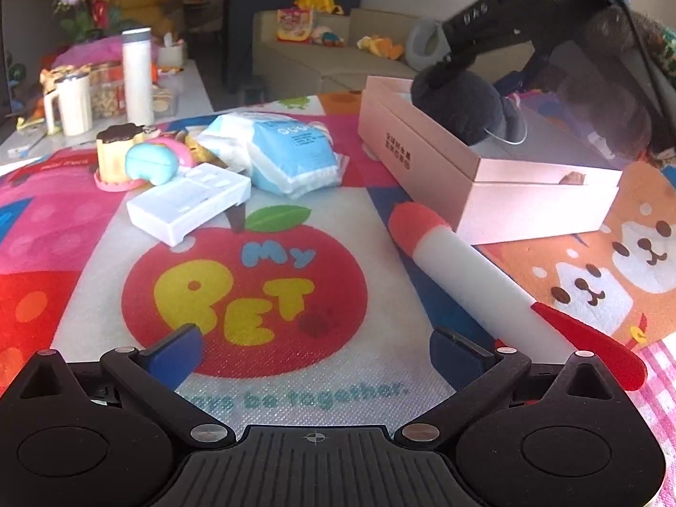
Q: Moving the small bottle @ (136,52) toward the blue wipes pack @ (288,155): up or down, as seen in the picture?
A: down
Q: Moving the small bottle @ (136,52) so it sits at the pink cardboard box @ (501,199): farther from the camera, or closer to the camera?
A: closer
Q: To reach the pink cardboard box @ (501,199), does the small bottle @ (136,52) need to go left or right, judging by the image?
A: right
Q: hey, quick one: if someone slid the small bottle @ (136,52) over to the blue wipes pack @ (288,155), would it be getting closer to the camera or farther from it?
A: closer
